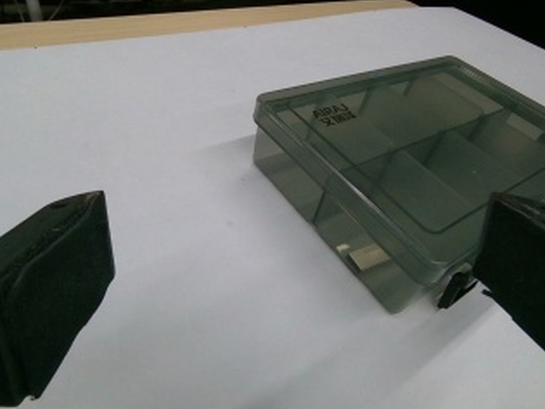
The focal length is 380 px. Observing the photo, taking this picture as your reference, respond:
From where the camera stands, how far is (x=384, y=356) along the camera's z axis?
0.168 meters

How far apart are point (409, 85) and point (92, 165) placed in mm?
234

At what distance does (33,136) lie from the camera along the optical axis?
0.747 feet

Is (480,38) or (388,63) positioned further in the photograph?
(480,38)

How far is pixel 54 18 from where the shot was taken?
163.0 cm

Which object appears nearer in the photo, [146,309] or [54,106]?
[146,309]

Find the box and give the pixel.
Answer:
[424, 162]

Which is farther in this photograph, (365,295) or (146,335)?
(365,295)

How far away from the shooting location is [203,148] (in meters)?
0.247

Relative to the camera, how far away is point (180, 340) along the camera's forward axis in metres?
0.158

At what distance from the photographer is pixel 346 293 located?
0.188m

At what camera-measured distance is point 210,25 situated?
43.5cm

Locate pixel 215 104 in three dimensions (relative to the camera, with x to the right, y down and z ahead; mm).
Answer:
(-43, -76, 285)

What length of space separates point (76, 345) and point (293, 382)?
0.088 metres

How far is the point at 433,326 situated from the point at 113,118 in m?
0.231

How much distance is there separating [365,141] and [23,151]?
19.7 centimetres

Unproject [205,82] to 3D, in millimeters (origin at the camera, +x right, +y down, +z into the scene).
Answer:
(-55, -99, 305)

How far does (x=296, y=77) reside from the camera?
13.28 inches
